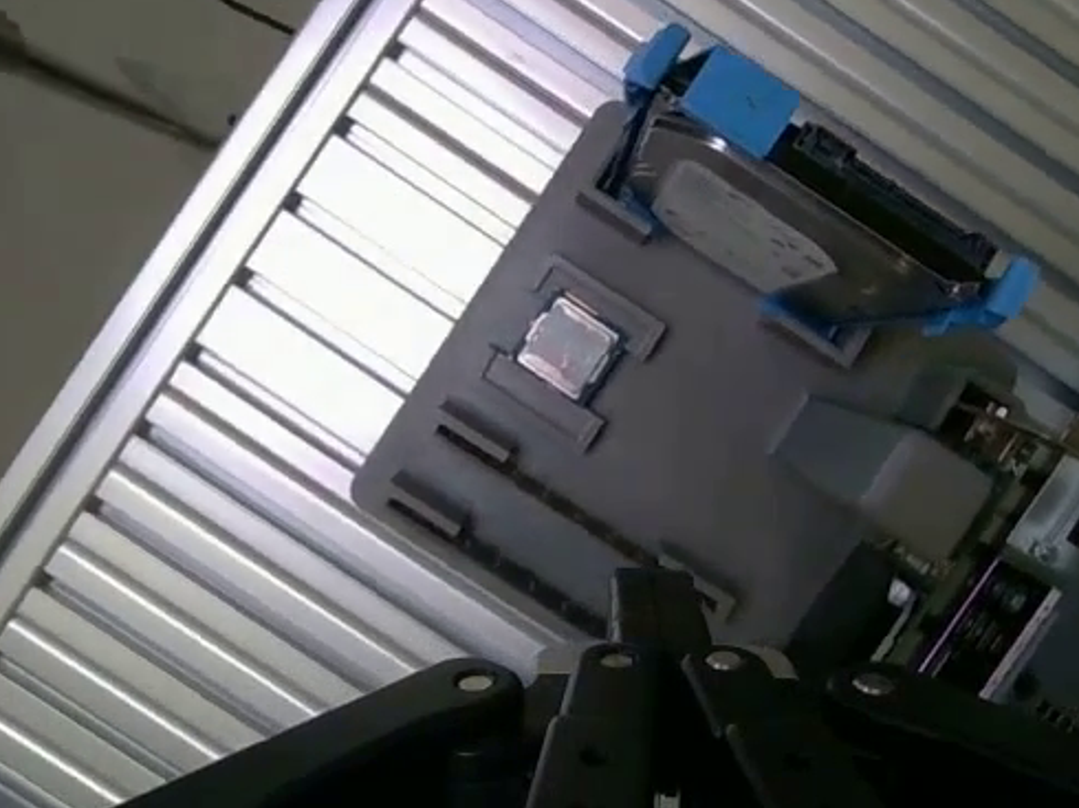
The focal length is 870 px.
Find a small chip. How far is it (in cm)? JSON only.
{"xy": [571, 346], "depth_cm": 35.6}
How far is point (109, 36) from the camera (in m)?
1.126
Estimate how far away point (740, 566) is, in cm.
37.0
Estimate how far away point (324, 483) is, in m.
0.376
